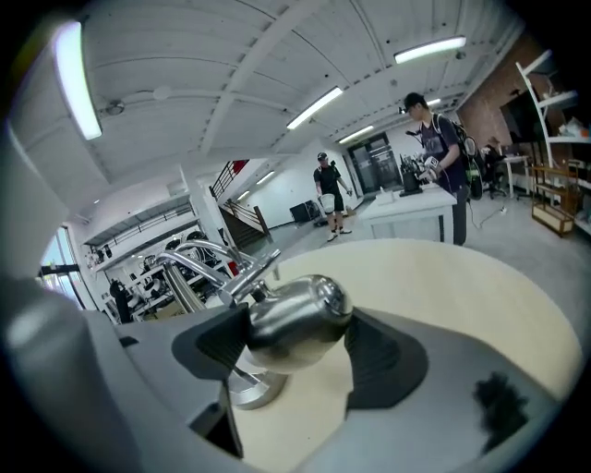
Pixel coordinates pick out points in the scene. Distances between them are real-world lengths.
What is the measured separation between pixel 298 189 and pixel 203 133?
3.658 meters

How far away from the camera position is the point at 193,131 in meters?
1.739

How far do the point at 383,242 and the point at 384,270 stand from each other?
0.188m

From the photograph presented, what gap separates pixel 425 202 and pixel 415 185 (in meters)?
0.342

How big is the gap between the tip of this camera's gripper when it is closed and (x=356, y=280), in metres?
0.319

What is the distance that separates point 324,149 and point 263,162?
6.859 feet

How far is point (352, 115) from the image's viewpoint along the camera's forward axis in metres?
3.150

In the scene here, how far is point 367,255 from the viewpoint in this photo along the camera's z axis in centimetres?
46.6

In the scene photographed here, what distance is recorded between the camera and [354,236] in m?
2.813

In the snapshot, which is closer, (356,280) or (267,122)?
(356,280)

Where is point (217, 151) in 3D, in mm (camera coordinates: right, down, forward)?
(-1862, -1965, 2646)

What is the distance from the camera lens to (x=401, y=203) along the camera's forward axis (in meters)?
0.836

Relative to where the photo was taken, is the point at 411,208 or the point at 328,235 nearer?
the point at 411,208

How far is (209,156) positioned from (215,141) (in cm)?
35.6

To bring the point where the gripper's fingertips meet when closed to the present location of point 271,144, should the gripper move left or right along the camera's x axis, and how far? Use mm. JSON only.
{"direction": "left", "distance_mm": 774}

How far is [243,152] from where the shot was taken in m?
3.142

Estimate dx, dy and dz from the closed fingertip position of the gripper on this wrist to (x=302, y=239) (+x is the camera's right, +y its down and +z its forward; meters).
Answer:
(0.126, 0.021, 3.942)

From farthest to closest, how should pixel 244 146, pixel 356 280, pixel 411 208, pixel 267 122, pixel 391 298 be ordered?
pixel 244 146
pixel 267 122
pixel 411 208
pixel 356 280
pixel 391 298

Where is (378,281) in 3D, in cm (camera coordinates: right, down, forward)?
(20.8, 11.5, 32.5)

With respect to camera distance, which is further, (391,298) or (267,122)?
(267,122)

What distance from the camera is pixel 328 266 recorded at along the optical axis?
0.502m

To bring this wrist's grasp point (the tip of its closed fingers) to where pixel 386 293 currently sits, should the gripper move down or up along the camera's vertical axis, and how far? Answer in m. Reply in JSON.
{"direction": "down", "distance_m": 0.076}

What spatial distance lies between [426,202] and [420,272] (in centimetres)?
69.2

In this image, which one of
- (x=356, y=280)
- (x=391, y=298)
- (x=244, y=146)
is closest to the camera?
(x=391, y=298)

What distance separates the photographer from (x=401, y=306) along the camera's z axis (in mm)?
226

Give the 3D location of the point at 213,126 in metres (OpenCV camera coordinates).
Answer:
(-1.411, -1.856, 1.741)

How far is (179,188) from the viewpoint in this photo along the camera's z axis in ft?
19.809
